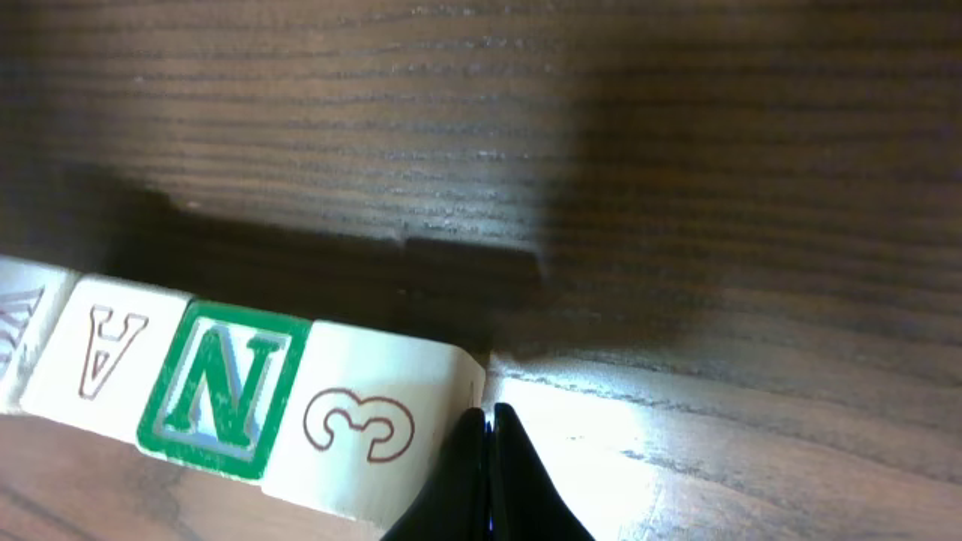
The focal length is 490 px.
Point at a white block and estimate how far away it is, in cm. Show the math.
Location: (101, 359)
Edge pixels: (76, 426), (132, 283)
Apparent size = √((132 − 76)² + (426 − 283)²) = 154 px
True size ≈ 3.2 cm
Depth = focal length × true size ÷ apparent size = 490 × 3.2 ÷ 154 = 10.2 cm
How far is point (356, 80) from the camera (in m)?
0.10
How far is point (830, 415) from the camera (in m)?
0.10
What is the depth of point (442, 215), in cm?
10.5
